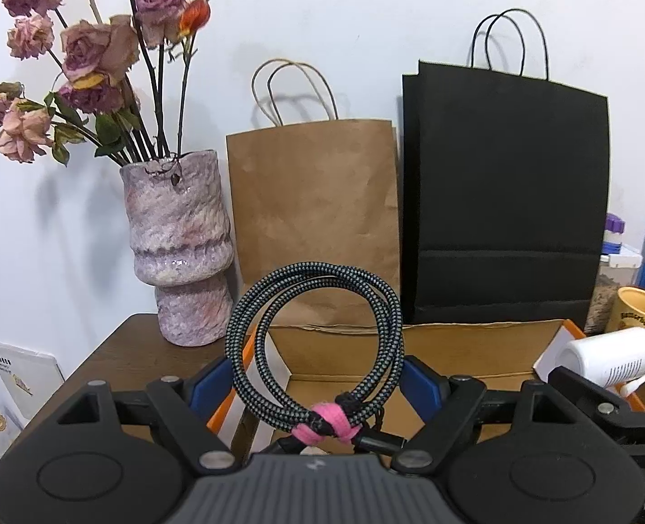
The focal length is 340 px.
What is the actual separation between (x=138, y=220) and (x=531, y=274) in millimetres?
467

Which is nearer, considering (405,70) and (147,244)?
(147,244)

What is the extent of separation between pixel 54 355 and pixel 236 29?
32.36 inches

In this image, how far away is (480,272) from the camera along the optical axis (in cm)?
35.3

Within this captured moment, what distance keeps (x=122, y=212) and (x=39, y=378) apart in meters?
0.633

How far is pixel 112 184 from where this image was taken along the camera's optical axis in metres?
0.471

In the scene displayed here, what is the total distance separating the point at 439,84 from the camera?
11.73 inches

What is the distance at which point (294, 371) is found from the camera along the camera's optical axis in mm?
350

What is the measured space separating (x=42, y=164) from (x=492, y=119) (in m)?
0.737

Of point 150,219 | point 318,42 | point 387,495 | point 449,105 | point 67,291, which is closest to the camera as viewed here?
point 387,495

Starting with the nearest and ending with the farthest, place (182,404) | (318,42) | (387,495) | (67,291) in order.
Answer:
(387,495), (182,404), (318,42), (67,291)

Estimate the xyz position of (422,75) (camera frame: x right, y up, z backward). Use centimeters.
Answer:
(10.2, 19.1, -29.7)

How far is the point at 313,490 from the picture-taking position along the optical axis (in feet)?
0.162

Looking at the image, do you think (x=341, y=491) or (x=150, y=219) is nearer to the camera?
(x=341, y=491)

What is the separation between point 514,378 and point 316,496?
1.182ft

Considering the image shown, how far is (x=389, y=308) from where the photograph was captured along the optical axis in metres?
0.159

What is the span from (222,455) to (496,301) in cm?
37.9

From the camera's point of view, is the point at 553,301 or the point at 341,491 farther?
the point at 553,301

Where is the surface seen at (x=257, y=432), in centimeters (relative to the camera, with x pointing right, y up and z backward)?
(-5.3, -14.0, -24.9)

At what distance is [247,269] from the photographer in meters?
0.445

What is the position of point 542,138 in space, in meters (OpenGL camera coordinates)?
(0.243, 0.140, -0.298)

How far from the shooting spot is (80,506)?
0.034m

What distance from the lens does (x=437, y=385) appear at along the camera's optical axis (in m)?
0.110
